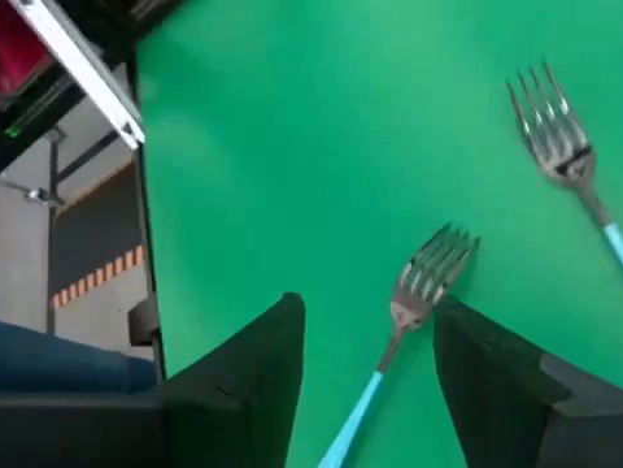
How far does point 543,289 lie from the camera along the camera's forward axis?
0.17 meters

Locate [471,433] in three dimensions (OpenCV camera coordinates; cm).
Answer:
(3.2, 3.9, 8.0)

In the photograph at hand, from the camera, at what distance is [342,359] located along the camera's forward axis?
0.709 feet

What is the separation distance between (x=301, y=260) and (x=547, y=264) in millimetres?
127

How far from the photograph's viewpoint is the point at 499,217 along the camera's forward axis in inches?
7.50

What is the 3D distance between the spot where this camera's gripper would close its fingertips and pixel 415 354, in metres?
0.10

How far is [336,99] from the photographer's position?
257mm

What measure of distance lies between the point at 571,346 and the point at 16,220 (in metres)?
2.71

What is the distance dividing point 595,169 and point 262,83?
0.21 m

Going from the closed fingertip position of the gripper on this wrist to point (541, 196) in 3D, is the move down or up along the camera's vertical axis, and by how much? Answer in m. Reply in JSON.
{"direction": "up", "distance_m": 0.036}

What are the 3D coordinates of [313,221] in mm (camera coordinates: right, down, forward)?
(1, -7, 246)

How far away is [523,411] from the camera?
63mm

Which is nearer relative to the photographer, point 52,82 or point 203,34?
point 203,34

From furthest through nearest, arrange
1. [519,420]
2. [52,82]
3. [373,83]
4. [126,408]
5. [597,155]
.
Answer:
[52,82] > [373,83] > [597,155] > [519,420] > [126,408]

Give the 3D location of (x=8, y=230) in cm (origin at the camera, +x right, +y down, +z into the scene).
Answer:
(-161.9, -1.7, 230.0)

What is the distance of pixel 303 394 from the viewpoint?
0.733 feet

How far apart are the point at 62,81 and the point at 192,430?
0.50 m

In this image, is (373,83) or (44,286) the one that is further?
(44,286)

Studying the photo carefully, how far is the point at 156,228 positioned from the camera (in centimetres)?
32.1

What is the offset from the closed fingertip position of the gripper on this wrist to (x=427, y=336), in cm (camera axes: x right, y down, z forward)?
(4.0, 2.9, 8.8)

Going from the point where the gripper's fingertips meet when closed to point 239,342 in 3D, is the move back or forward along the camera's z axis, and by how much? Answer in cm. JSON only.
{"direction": "back", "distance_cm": 3.4}

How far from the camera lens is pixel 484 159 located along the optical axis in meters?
0.20

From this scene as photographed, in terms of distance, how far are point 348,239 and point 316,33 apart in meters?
0.15

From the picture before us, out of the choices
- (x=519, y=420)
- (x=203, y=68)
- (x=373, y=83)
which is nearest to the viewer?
(x=519, y=420)

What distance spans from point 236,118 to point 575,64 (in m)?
0.21

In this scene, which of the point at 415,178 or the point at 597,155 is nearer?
the point at 597,155

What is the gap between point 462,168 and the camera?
205mm
